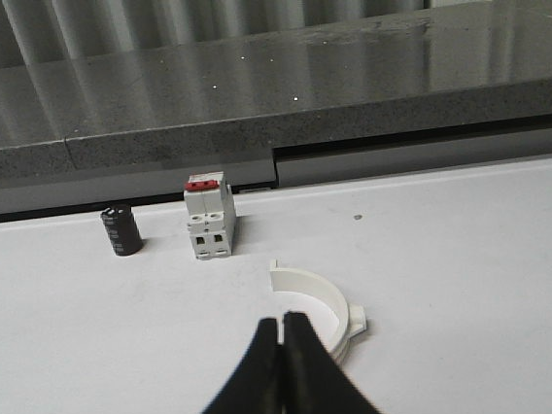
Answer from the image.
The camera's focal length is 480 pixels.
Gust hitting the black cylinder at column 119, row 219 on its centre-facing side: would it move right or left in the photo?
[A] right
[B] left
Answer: [B] left
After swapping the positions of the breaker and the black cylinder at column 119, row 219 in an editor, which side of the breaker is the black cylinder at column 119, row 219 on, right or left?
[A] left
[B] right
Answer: [B] right
